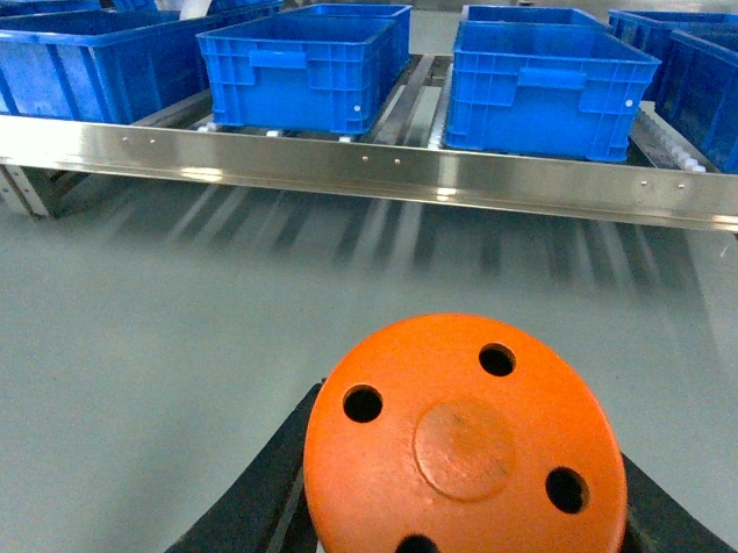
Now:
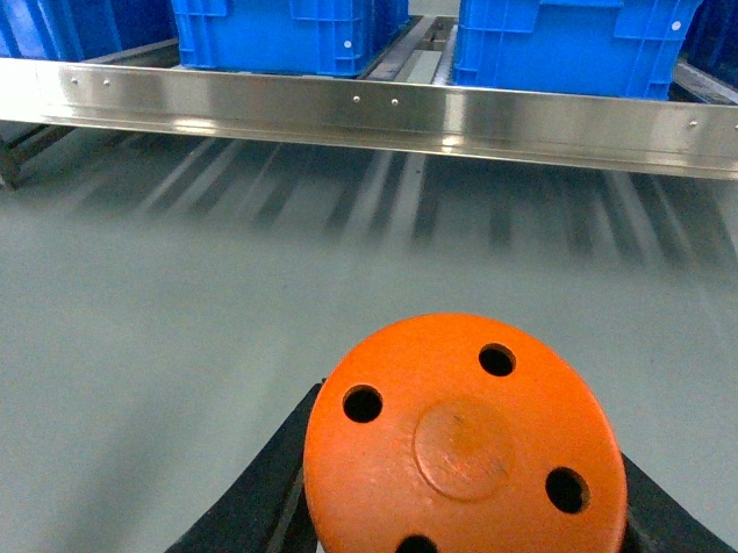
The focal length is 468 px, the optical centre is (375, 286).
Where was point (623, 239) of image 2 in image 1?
[599, 268]
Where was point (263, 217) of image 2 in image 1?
[279, 245]
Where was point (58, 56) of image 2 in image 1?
[112, 119]
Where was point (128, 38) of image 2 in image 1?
[166, 95]
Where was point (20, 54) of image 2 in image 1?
[80, 116]
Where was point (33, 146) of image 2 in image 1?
[72, 179]
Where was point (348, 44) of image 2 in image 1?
[357, 108]
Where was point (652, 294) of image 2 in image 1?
[622, 318]
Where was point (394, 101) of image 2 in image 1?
[397, 161]
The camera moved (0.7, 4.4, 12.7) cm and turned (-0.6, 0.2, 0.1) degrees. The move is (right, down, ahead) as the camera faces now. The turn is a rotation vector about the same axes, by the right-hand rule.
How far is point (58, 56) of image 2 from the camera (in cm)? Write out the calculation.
Match in image 1: (112, 119)
Lens distortion: small
Corrected for the turn = (112, 119) rotated by (0.6, -0.2, -0.1) degrees = (109, 114)
Shift in y = 114 - 56 = 58 px
Pixels from centre = 114 - 286 = -172 px
Depth = (focal length · move down - pixels from centre · move ahead) / shift = (468 · 4.4 - (-172) · 12.7) / 58 = (2059.2 - (-2184.4)) / 58 = 4243.6 / 58 = 73.2 cm
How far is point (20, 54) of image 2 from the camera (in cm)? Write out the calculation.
Match in image 1: (80, 116)
Lens distortion: small
Corrected for the turn = (80, 116) rotated by (0.6, -0.2, -0.1) degrees = (76, 111)
Shift in y = 111 - 54 = 57 px
Pixels from centre = 111 - 286 = -175 px
Depth = (focal length · move down - pixels from centre · move ahead) / shift = (468 · 4.4 - (-175) · 12.7) / 57 = (2059.2 - (-2222.5)) / 57 = 4281.7 / 57 = 75.1 cm
